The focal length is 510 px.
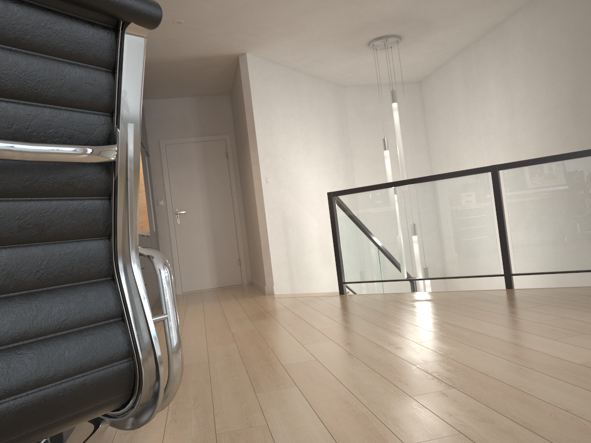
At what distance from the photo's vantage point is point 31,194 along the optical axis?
24.7 inches

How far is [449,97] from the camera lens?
23.0 feet

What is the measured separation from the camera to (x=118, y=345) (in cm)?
72

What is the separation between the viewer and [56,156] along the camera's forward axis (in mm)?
582

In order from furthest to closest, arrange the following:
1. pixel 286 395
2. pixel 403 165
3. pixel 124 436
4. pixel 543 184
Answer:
pixel 403 165, pixel 543 184, pixel 286 395, pixel 124 436

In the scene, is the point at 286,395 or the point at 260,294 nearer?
the point at 286,395

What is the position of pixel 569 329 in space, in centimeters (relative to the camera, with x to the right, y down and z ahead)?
(140, 55, 261)

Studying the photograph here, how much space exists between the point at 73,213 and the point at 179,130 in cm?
666

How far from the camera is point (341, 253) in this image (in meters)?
5.03

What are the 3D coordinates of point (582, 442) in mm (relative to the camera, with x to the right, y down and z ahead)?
(775, 599, 1385)

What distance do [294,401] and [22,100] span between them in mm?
1673

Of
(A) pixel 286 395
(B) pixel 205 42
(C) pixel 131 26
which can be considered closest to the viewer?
(C) pixel 131 26

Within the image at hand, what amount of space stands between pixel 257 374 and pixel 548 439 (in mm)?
1372

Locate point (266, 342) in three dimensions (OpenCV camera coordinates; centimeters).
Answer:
(-18, 75, 316)

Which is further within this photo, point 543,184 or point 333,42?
point 333,42

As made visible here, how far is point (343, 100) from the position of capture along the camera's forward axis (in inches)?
295

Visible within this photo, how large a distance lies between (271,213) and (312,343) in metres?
2.90

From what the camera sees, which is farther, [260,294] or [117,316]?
[260,294]

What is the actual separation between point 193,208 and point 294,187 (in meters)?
1.68

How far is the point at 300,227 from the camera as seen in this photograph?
6.21 meters

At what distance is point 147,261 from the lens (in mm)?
5108

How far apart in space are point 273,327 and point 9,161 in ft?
10.4

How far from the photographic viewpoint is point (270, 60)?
238 inches
